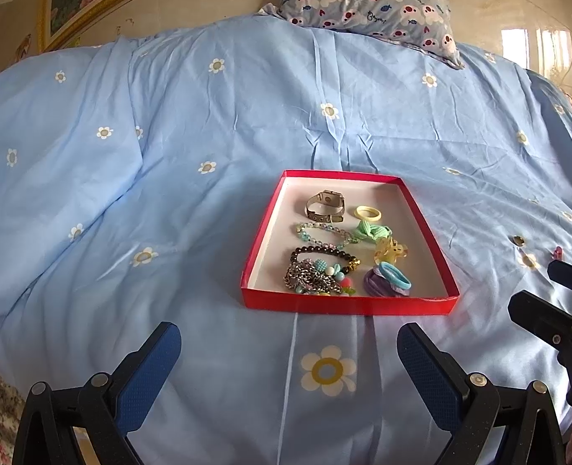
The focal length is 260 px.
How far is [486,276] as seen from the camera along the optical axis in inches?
9.23

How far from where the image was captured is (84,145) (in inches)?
20.02

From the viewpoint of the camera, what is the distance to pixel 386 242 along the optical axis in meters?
0.274

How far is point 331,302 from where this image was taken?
0.219 meters

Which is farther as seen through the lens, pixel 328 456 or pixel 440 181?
pixel 440 181

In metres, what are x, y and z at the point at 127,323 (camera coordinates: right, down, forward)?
(-0.192, 0.106, 0.254)

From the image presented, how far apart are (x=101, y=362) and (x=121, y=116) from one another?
2.269 ft

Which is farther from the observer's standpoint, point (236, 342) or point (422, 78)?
point (422, 78)

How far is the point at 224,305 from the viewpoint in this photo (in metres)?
0.255

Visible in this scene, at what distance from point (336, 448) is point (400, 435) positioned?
0.154ft

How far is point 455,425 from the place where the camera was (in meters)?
0.048

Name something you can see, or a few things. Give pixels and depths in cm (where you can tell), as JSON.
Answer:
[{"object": "pink hair clip", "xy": [558, 251]}, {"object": "red tray", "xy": [347, 304], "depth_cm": 21.9}, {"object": "watch", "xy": [325, 205], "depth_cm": 40.0}, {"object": "yellow ring", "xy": [368, 213]}, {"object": "metal ring", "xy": [518, 240]}, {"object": "bedspread", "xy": [175, 185], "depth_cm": 56.3}]

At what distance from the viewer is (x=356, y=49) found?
0.546 meters

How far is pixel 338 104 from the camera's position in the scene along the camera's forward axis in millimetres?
574

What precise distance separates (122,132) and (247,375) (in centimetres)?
73.6

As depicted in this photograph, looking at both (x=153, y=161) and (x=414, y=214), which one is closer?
(x=414, y=214)

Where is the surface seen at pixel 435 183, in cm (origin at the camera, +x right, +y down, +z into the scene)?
(28.6, -9.8, 43.1)

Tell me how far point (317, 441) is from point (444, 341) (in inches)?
5.47
